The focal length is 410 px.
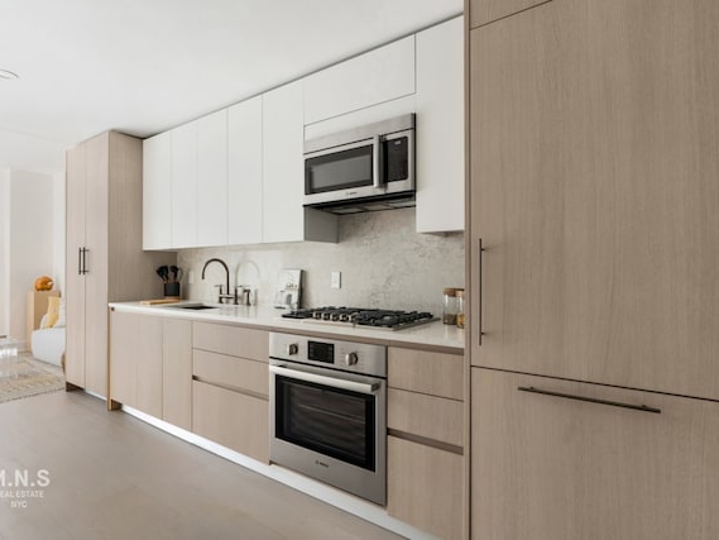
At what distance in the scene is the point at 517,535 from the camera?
1358 mm

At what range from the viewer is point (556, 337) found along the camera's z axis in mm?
1279

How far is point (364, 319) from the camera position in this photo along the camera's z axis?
202cm

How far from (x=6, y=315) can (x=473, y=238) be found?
22.8 ft

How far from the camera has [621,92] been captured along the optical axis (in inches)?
46.5

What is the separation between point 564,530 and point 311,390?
1.23 meters

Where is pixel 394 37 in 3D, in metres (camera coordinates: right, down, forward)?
(0.18, -1.22, 2.16)

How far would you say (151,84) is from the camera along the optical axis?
2.70m

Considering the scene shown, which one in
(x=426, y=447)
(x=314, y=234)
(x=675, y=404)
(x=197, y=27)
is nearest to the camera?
(x=675, y=404)

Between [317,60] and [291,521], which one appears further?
[317,60]

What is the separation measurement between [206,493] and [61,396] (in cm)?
254

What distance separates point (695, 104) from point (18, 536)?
3.00 meters

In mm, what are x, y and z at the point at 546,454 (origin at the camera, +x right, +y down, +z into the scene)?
(592, 584, 1308)

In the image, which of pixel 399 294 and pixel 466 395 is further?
pixel 399 294

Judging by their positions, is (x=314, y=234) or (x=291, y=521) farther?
(x=314, y=234)

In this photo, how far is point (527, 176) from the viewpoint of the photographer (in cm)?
134

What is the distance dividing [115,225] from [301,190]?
201 centimetres

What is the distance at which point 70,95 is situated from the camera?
9.53ft

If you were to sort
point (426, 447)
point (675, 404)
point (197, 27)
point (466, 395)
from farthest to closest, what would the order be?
1. point (197, 27)
2. point (426, 447)
3. point (466, 395)
4. point (675, 404)

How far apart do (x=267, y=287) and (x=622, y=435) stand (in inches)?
99.1

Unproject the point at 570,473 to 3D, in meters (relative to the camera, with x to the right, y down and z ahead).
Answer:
(0.65, 0.62, 1.27)

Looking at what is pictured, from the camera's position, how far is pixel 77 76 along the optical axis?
2623 millimetres

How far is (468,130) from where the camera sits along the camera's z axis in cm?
145
